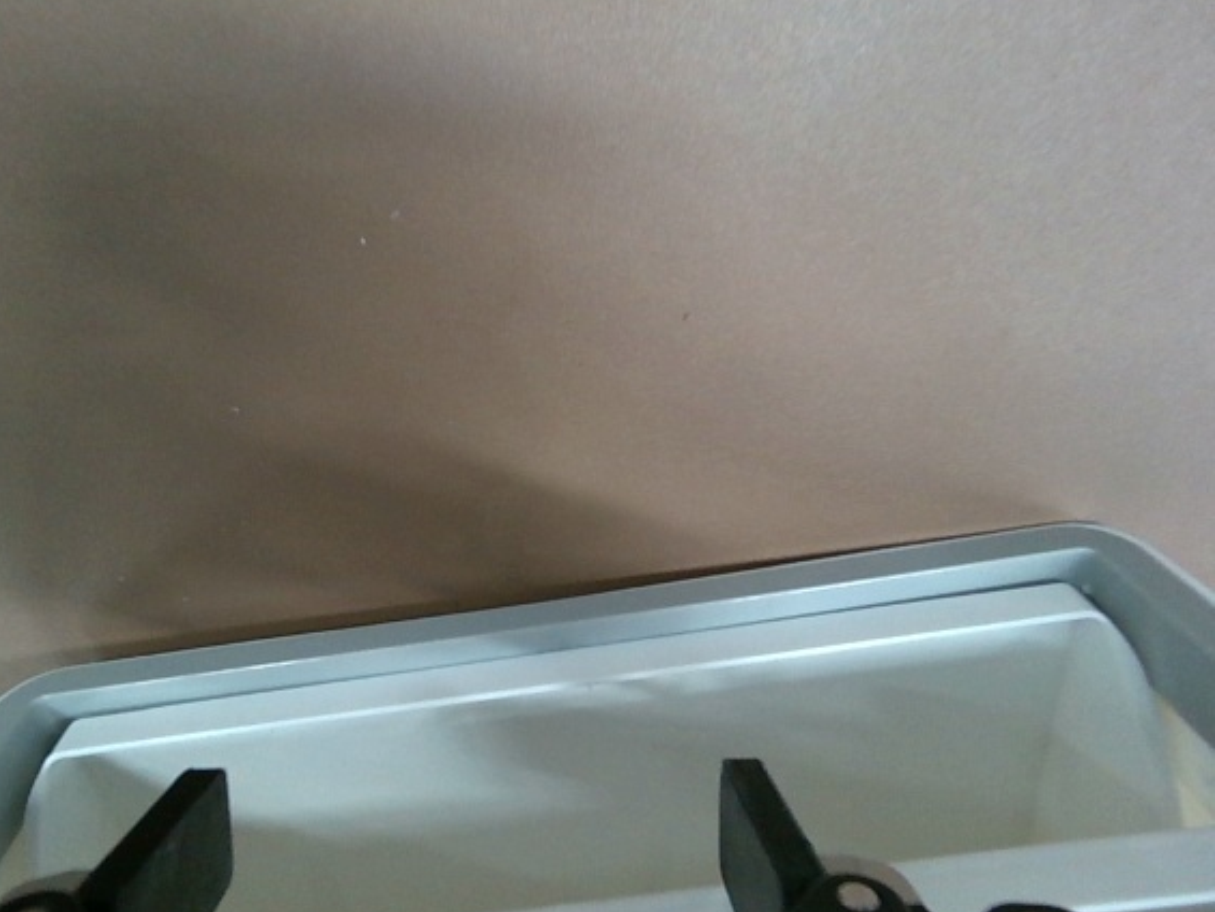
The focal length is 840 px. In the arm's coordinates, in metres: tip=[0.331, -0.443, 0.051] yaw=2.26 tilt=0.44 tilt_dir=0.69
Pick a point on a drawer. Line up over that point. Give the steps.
Drawer: pixel (570, 650)
Going straight down, the gripper lands at: (481, 782)
Gap right in the image ~ 0.020 m
Gap up in the image ~ -0.001 m
Image right, in the arm's axes = (cos(yaw), sin(yaw)) = (cos(2.26), sin(2.26)) = (-0.636, 0.772)
Image up, in the arm's axes = (-sin(yaw), cos(yaw)) = (-0.772, -0.636)
Move = gap right * image right + gap up * image up = 0.020 * (-0.636, 0.772) + (-0.001) * (-0.772, -0.636) = (-0.012, 0.016) m
Target = tip + move = (0.331, -0.443) + (-0.012, 0.016) = (0.319, -0.427) m
Length of the move = sqrt((-0.012)**2 + 0.016**2) = 0.02000 m
Already lined up (within 0.02 m)? 0.02000 >= 0.02, so no
